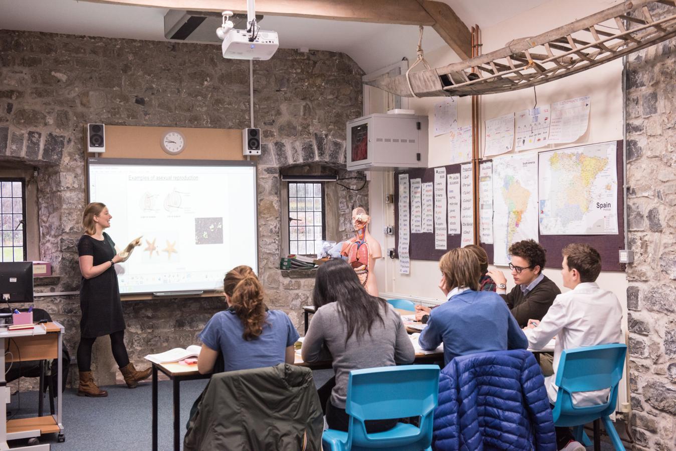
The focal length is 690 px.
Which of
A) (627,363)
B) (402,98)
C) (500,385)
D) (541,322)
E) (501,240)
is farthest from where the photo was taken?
(402,98)

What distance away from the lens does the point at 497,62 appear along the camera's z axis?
5105 millimetres

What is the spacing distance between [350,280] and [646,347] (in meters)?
2.10

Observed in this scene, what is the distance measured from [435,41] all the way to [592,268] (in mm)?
3305

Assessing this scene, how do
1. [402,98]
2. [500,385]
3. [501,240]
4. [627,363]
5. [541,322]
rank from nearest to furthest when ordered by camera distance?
[500,385]
[541,322]
[627,363]
[501,240]
[402,98]

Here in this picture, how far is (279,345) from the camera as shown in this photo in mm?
3129

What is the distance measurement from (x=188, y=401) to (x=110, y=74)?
10.4 ft

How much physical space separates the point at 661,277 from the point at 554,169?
3.76ft

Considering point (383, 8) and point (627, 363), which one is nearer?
point (627, 363)

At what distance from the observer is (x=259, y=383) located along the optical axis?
2.78m

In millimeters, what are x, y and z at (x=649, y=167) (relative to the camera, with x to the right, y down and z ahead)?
(1891, -355, 4164)

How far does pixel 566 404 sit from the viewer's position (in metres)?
3.36

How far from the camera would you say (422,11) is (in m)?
5.67

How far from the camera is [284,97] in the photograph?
284 inches

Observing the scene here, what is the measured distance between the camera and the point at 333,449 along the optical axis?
3.02 m

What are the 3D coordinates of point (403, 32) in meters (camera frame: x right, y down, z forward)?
(0.61, -1.82, 6.46)

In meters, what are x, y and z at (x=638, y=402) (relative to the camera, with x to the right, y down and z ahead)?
(1.86, 1.10, 4.26)

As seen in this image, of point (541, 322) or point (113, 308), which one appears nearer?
point (541, 322)

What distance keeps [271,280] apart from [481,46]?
3.16 meters

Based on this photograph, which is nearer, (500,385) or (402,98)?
(500,385)

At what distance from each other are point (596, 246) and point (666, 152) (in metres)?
0.79

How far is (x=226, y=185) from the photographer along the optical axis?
6891 millimetres

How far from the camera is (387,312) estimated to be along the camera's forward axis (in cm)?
324
